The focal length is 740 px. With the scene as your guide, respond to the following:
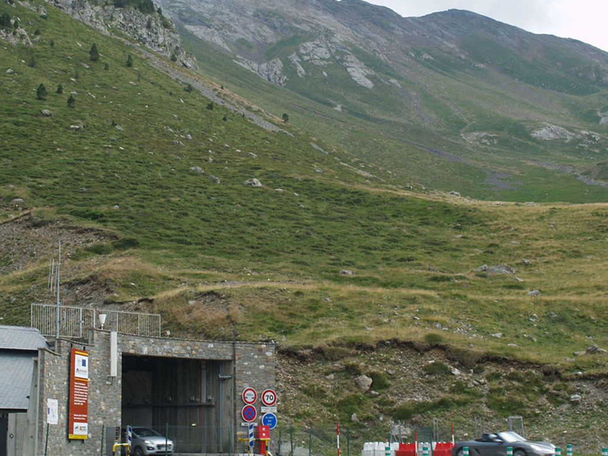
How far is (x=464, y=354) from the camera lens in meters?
43.5

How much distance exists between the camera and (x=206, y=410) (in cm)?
3744

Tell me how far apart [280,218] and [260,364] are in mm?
42496

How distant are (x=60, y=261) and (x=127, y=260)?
5185 mm

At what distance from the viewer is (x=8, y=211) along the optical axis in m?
68.1

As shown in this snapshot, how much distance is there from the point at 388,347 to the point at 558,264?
2756cm

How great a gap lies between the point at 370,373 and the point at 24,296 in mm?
25325

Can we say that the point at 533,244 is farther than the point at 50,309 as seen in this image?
Yes

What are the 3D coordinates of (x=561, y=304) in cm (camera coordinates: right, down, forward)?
(1816, 538, 5242)

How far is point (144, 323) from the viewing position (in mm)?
45808

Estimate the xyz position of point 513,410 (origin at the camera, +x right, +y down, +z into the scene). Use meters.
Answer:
(11.22, 9.78, 39.89)

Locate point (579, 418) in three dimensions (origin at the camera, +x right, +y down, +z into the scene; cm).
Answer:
(1431, 991, 3876)

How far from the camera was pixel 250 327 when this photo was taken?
152 feet

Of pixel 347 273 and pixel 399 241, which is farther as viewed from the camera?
pixel 399 241

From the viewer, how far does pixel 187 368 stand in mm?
38240

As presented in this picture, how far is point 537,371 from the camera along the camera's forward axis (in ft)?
140

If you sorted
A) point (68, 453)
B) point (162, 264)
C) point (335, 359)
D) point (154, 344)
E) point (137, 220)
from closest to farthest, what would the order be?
1. point (68, 453)
2. point (154, 344)
3. point (335, 359)
4. point (162, 264)
5. point (137, 220)

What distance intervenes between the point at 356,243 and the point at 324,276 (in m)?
14.0

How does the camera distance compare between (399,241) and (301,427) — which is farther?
(399,241)

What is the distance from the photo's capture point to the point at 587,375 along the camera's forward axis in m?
41.5

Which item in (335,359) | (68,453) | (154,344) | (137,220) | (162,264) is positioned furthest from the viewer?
(137,220)

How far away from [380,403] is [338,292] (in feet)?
45.7

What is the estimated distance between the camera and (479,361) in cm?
4341
